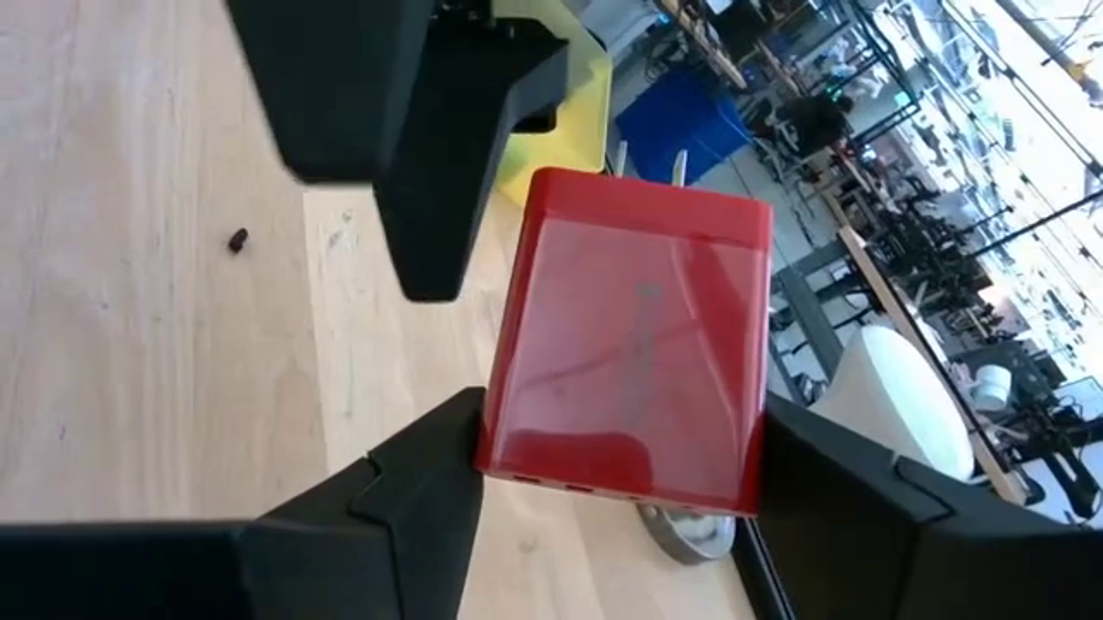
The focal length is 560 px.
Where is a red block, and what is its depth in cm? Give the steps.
Pixel: (623, 415)
Edge pixels: (613, 497), (665, 186)
Size in pixels = sqrt((665 - 613)**2 + (497 - 186)**2) = 315 px
Actual size ~ 5.4 cm
Depth = focal length * actual size / size in pixels = 560 * 5.4 / 315 = 9.6 cm
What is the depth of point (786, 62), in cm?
453.4
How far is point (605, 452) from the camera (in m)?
0.086
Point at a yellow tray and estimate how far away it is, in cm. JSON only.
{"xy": [557, 148], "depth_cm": 39.2}
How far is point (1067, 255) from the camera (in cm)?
326.5
